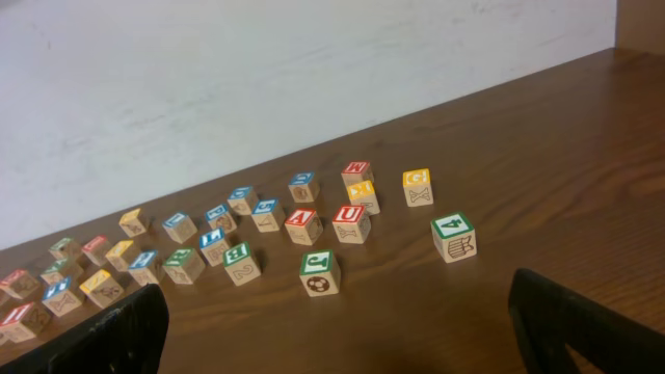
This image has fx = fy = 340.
To close up the packing gap between the gripper and the yellow block @ (x=417, y=177), which direction should the yellow block @ (x=417, y=177) be pushed, as seen from the camera, left or right?
Left.

Taking the top-left corner as the origin, which would have the minimum y pixel coordinate, the yellow block @ (x=417, y=177) or the wooden block @ (x=319, y=269)?
The yellow block.

